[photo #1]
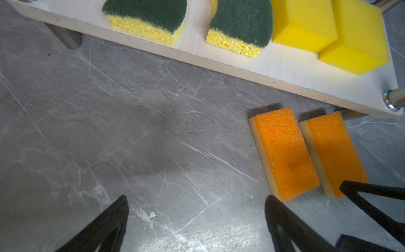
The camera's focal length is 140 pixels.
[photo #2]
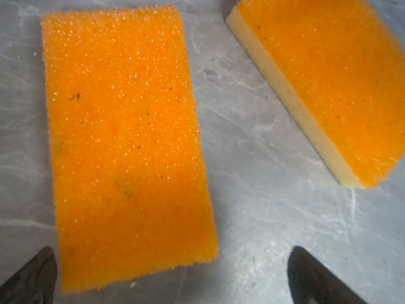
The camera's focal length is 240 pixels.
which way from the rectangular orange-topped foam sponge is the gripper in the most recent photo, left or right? Right
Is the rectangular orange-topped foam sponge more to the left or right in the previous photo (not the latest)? Right
